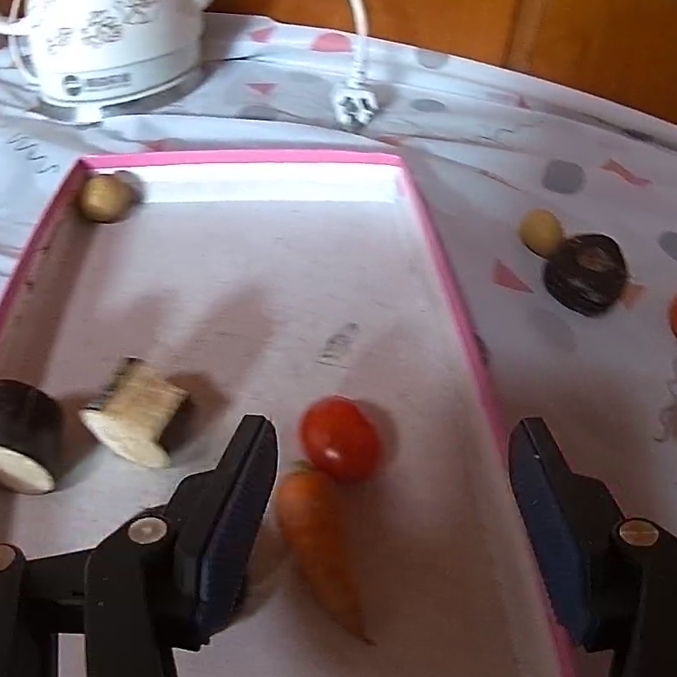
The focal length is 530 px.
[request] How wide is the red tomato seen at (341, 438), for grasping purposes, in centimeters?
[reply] 2.5 centimeters or so.
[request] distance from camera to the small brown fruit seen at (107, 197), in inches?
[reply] It's 10.1 inches away.
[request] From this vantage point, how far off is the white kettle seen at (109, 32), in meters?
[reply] Roughly 0.313 meters from the viewpoint.
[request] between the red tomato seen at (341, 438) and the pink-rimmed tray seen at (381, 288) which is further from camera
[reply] The pink-rimmed tray sits farther back.
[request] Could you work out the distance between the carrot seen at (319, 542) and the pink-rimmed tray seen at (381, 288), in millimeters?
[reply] That's roughly 134 millimeters.
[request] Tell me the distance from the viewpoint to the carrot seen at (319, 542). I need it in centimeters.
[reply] It's about 14.7 centimeters away.
